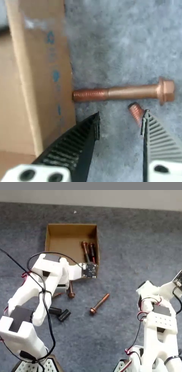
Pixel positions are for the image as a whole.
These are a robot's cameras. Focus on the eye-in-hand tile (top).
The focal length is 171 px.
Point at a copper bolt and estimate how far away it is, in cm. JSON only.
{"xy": [124, 92], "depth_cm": 12.3}
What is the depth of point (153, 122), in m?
0.111
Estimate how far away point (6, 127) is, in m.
0.167
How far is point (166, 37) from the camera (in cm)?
11.1
